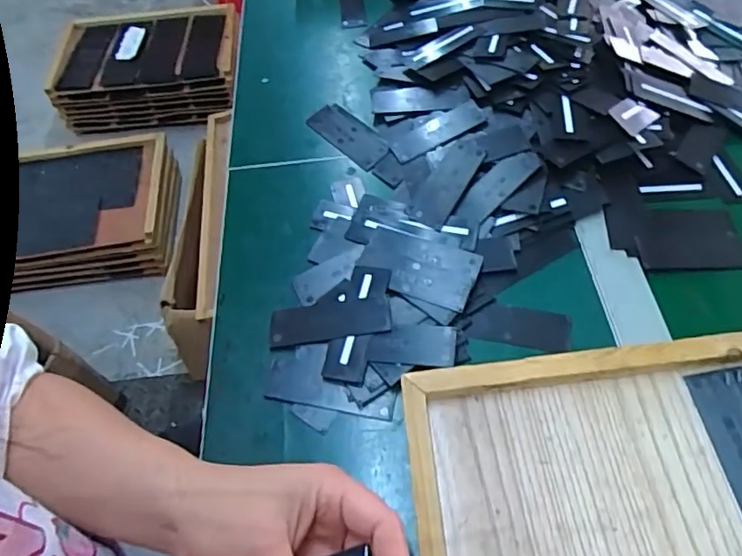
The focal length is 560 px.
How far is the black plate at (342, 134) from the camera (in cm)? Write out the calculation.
Edge pixels: (317, 110), (381, 160)
Actual size ~ 8.0 cm
Apparent size = sqrt((381 - 317)**2 + (160 - 110)**2) = 81 px
Depth = focal length * actual size / apparent size = 560 * 8.0 / 81 = 55.3 cm
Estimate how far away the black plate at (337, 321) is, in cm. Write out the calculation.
Edge pixels: (269, 331), (390, 313)
Actual size ~ 9.3 cm
Apparent size = sqrt((390 - 269)**2 + (331 - 313)**2) = 122 px
Depth = focal length * actual size / apparent size = 560 * 9.3 / 122 = 42.7 cm
